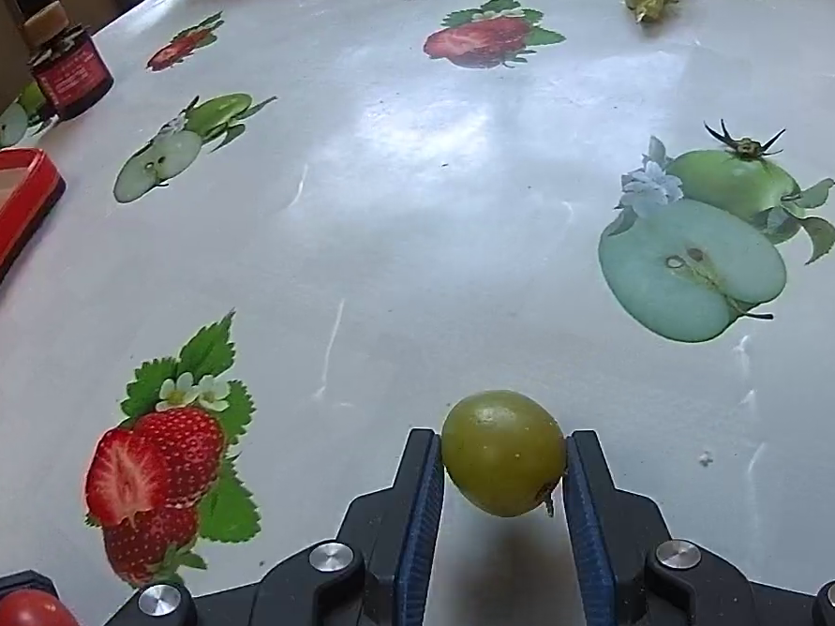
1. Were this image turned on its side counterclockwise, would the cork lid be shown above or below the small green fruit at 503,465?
below
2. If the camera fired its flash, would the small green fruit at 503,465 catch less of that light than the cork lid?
no
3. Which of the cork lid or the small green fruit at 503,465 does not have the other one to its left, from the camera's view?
the cork lid
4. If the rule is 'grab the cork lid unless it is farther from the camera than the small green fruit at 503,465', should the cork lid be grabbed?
no
